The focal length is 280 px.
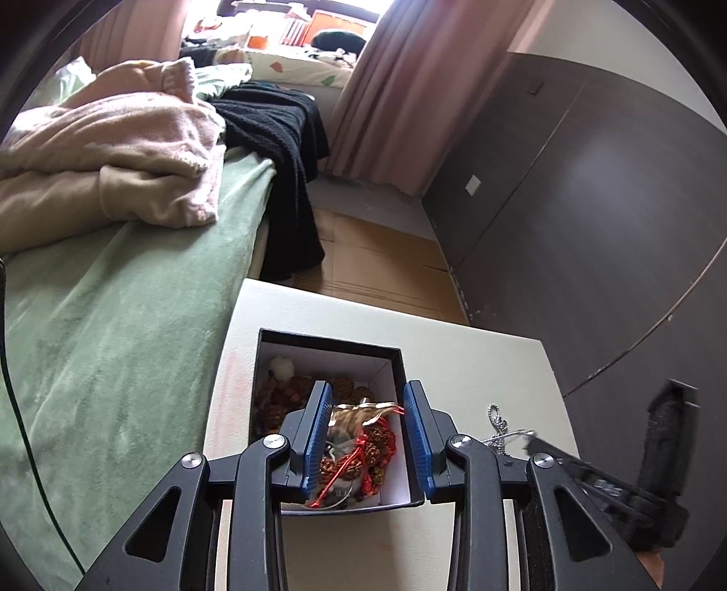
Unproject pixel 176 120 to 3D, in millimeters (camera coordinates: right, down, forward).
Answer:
(-269, -278, 253)

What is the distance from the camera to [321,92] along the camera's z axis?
1.100m

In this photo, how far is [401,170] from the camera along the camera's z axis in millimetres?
1439

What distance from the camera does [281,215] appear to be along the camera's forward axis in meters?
0.618

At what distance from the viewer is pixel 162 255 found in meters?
0.243

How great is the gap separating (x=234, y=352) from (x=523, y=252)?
955mm

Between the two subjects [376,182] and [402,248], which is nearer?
[402,248]

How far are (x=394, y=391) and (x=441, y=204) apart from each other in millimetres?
1448

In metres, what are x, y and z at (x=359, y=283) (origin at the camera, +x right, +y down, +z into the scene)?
(-0.022, -0.117, 1.002)

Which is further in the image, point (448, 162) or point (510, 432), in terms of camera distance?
point (448, 162)

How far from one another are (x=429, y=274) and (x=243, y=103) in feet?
3.304

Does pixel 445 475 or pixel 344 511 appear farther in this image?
pixel 344 511

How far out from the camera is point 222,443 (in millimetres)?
167

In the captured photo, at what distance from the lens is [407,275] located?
1137 mm

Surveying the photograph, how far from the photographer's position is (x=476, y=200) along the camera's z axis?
1134 millimetres

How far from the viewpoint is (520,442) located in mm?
264

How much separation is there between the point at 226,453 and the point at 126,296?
0.180 metres
